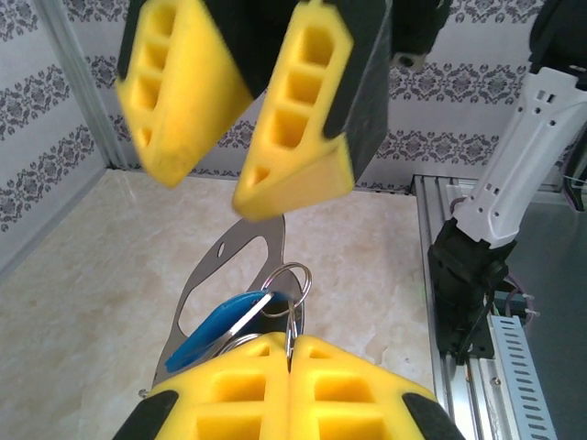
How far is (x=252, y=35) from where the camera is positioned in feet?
0.465

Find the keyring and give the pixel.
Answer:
[307, 275]

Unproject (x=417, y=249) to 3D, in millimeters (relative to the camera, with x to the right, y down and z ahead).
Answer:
(227, 47, 627)

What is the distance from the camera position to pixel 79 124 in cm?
80.8

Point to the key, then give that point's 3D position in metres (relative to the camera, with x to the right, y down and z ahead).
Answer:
(215,325), at (-0.022, 0.031, 0.110)

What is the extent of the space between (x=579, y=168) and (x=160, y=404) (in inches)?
33.52

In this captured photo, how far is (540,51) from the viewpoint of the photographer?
32.9 centimetres

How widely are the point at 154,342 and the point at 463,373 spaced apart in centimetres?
42.6

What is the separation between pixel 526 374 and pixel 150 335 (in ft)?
1.690

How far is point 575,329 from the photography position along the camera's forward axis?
0.501 metres

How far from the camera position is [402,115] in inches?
27.56

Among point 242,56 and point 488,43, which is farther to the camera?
point 488,43

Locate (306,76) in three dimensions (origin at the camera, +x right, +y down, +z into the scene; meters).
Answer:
(0.005, -0.039, 0.097)

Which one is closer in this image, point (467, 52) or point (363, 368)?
point (363, 368)

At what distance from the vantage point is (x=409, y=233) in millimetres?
657

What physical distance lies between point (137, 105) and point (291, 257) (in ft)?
1.714

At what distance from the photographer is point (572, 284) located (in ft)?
1.823

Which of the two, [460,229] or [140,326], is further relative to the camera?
[140,326]

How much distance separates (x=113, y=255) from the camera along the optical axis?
2.135ft
